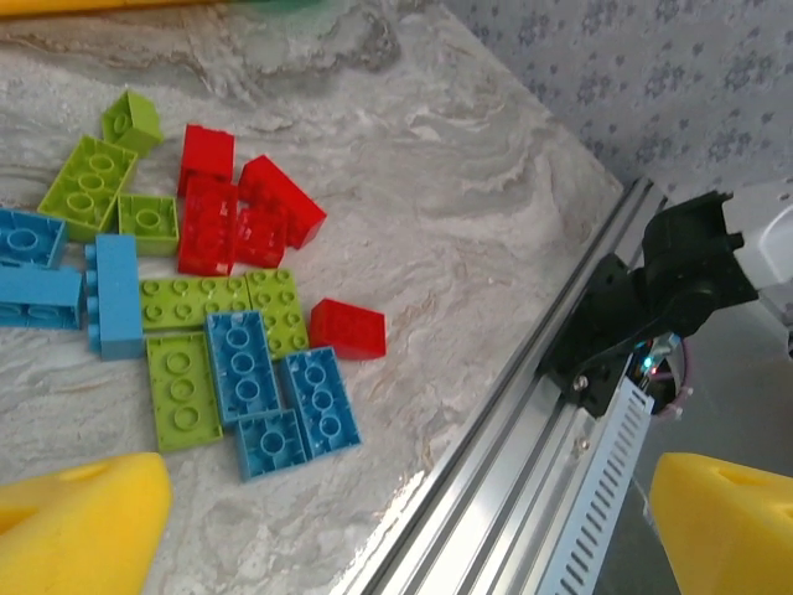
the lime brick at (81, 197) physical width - 0.036 m
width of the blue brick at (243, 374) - 0.033 m
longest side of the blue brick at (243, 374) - 0.061 m
